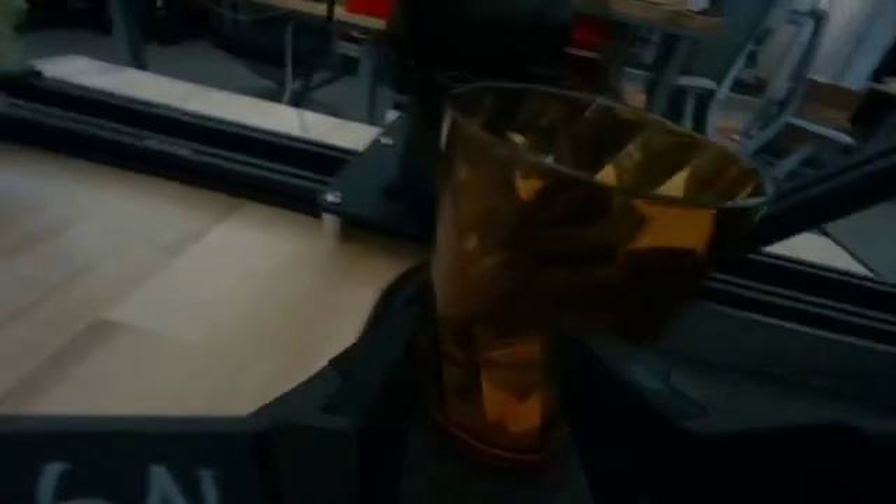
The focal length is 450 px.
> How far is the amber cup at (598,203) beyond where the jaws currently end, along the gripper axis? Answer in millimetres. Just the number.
15
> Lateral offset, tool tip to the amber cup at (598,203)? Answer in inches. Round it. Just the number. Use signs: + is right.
1
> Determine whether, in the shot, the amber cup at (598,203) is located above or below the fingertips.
above
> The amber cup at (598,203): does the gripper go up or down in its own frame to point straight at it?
up
